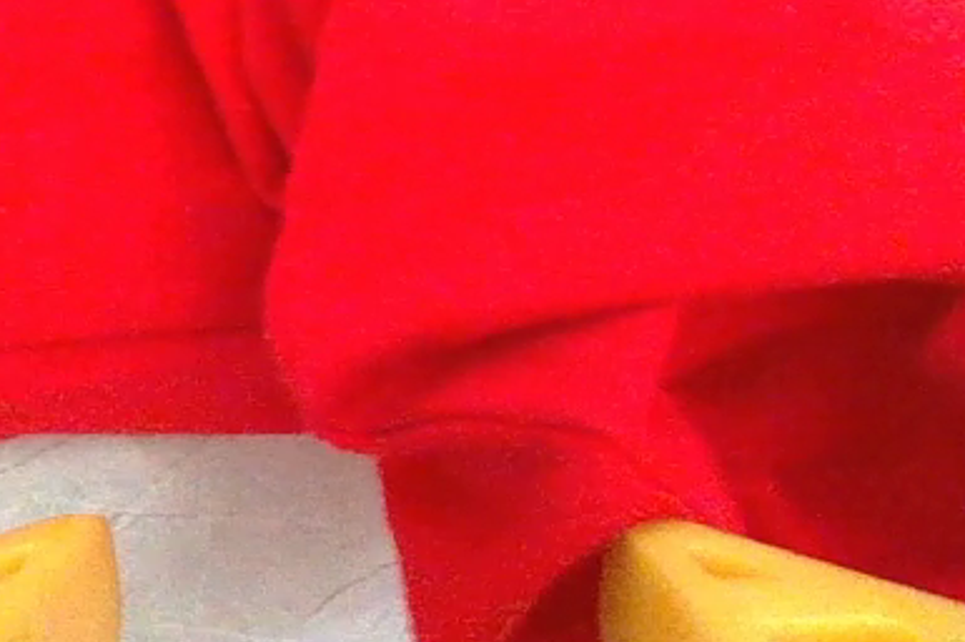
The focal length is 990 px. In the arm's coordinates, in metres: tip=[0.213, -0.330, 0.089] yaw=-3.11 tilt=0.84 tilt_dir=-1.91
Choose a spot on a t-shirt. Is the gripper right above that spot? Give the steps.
T-shirt: at (567, 94)
Spot straight below the gripper: (194, 549)
Offset right in the image ≈ 0.025 m
Offset up in the image ≈ 0.050 m
Image right, in the arm's axes = (cos(yaw), sin(yaw)) = (cos(-3.11), sin(-3.11)) = (-1.000, -0.032)
Image up, in the arm's axes = (-sin(yaw), cos(yaw)) = (0.032, -1.000)
Move = offset right * image right + offset up * image up = 0.025 * (-1.000, -0.032) + 0.050 * (0.032, -1.000) = (-0.023, -0.051) m
Target = tip + move = (0.213, -0.330) + (-0.023, -0.051) = (0.190, -0.381) m
Length of the move = sqrt((-0.023)^2 + (-0.051)^2) = 0.056 m
Lined up (within 0.02 m)? 0.056 >= 0.02, so no
